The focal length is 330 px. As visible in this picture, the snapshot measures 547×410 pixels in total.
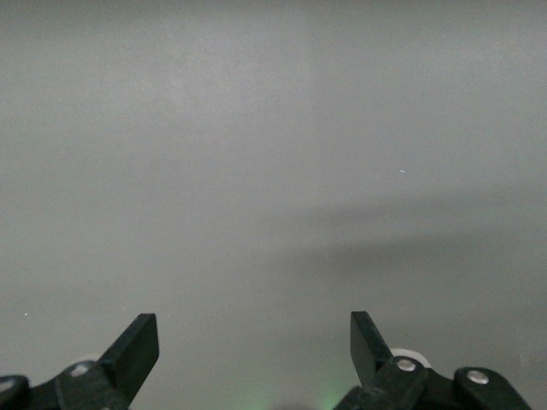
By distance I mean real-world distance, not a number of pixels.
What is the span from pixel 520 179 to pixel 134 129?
64.3 centimetres

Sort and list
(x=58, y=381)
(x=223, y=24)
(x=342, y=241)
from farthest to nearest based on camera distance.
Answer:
(x=342, y=241)
(x=223, y=24)
(x=58, y=381)

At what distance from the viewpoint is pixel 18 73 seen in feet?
1.70

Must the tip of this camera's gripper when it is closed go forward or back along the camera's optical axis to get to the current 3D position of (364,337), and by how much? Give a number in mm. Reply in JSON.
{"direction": "back", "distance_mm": 38}

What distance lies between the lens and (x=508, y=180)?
0.55 m

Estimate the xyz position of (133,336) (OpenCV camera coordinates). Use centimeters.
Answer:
(-5.5, 4.9, 12.7)

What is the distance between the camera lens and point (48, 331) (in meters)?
0.62

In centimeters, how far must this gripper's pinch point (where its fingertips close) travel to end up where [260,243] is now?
41.3

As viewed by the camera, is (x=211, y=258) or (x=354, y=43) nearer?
(x=354, y=43)

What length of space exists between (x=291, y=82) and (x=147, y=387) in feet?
2.06

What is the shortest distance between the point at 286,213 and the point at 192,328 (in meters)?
0.28

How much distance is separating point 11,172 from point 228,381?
538 millimetres

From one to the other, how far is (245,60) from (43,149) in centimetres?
36.6

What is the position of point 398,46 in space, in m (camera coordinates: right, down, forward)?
(0.188, -0.249, 0.505)

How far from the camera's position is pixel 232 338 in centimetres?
61.8

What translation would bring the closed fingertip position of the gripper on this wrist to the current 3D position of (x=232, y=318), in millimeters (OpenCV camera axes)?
(-71, 139, 444)

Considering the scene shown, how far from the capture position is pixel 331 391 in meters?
0.64

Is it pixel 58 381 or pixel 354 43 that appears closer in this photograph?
pixel 58 381

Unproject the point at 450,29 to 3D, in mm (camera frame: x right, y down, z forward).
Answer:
(265, -273, 499)

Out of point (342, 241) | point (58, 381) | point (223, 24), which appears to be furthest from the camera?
point (342, 241)

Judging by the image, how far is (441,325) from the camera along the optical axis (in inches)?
23.90

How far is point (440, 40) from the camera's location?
502mm

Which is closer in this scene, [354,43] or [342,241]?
[354,43]

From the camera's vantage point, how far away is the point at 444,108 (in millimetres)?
524

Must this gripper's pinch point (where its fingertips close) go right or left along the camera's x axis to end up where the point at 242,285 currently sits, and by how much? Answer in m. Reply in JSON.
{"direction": "left", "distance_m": 0.050}

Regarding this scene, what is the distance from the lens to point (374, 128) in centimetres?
53.2

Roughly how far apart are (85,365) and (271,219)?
466 millimetres
